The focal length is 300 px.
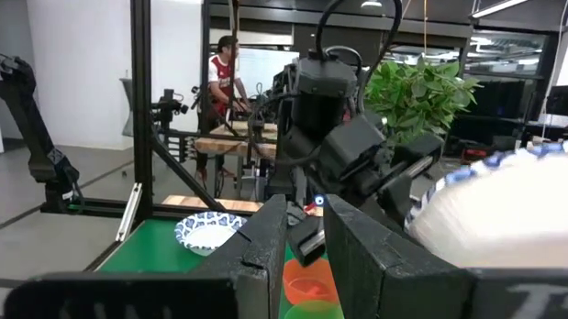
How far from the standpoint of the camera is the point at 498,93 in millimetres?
3734

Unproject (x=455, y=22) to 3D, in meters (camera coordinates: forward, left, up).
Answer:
(3.648, -2.088, 1.669)

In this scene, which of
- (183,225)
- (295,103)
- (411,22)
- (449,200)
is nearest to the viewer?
(449,200)

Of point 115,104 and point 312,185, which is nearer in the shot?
point 312,185

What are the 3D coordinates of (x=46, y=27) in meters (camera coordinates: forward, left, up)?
(3.704, 2.943, 1.630)

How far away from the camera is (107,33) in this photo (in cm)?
378.8

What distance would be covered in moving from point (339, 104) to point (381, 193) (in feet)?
0.306

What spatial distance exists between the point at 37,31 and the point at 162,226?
4.344 m

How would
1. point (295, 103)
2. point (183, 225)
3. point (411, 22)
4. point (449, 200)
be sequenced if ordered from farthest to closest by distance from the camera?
point (411, 22) > point (183, 225) > point (295, 103) > point (449, 200)

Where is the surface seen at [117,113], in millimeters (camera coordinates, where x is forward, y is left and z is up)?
(3960, 2199, 612)

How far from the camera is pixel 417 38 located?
3.638 m

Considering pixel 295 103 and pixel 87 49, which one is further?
pixel 87 49

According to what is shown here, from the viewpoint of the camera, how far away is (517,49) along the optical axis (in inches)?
145.43

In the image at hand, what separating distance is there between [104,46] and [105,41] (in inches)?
2.47

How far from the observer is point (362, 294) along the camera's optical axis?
0.240ft

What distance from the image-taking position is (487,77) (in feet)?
12.322

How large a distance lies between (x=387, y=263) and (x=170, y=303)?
0.045 metres

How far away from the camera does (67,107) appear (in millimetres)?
3892

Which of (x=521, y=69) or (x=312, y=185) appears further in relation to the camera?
(x=521, y=69)

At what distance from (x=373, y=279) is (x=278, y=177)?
27.43 inches

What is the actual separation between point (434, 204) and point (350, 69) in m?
0.150

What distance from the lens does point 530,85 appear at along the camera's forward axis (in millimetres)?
3684

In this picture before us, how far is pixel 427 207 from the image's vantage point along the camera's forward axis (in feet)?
0.771
